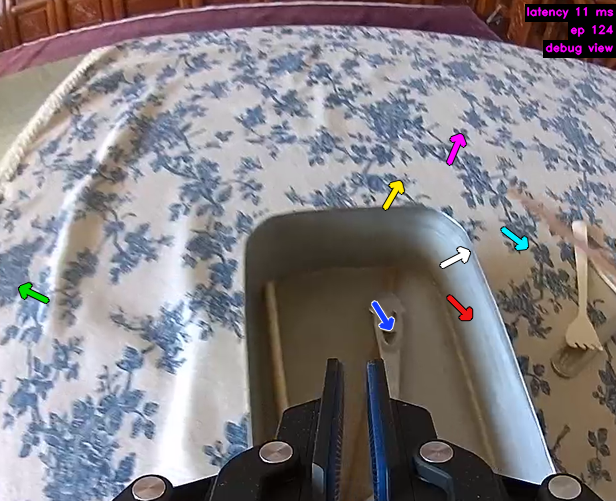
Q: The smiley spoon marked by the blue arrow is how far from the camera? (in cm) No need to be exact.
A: 23cm.
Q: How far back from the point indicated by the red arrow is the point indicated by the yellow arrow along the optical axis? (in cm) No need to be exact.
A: 11cm.
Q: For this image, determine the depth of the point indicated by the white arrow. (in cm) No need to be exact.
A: 21cm.
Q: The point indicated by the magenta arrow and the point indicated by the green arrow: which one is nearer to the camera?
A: The point indicated by the green arrow.
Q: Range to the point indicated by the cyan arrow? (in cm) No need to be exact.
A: 29cm.
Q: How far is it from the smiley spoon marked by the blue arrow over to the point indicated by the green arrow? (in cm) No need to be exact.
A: 27cm.
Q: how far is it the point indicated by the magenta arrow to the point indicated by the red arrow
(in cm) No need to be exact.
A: 23cm.
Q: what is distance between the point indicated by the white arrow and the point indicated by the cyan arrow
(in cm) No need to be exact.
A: 11cm.
